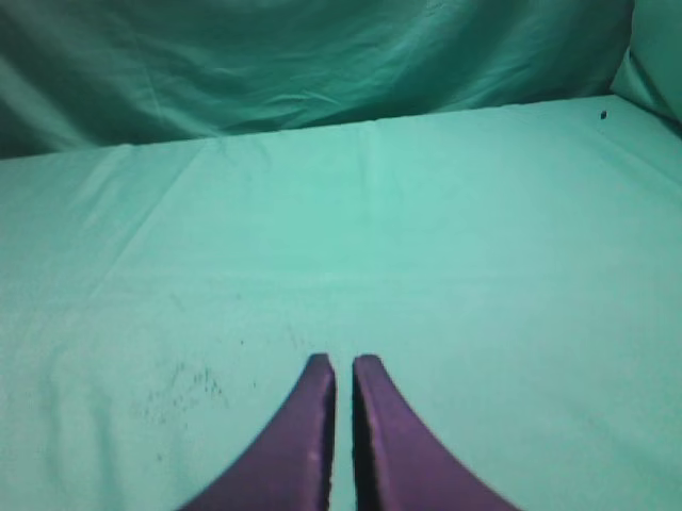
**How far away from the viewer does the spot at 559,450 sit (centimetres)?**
In this image, the depth of the spot at 559,450 is roughly 26.6 centimeters.

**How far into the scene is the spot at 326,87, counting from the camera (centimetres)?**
The camera is separated from the spot at 326,87 by 70.7 centimeters.

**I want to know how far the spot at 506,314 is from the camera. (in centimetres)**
The photo places the spot at 506,314 at a depth of 35.0 centimeters.

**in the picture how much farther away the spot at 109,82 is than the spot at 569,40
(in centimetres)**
Relative to the camera, the spot at 109,82 is deeper than the spot at 569,40 by 11.8 centimeters.

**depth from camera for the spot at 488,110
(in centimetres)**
The camera is separated from the spot at 488,110 by 63.9 centimeters.

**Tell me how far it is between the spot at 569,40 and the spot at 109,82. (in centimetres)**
The distance separating the spot at 569,40 and the spot at 109,82 is roughly 60.7 centimeters.

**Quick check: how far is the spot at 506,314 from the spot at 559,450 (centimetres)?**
The real-world distance between the spot at 506,314 and the spot at 559,450 is approximately 10.1 centimeters.

